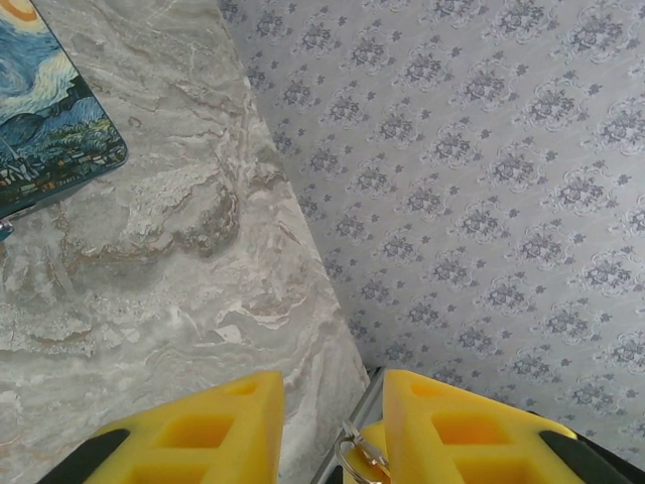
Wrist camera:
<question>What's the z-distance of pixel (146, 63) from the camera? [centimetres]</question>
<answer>It's about 42.6 centimetres away.</answer>
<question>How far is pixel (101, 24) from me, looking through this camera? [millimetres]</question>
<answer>Roughly 390 millimetres from the viewpoint.</answer>
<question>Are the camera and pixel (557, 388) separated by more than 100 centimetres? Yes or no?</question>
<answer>no</answer>
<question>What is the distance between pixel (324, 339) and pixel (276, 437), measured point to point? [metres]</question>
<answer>roughly 0.485 metres</answer>
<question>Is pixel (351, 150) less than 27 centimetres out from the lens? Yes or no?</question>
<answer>no</answer>
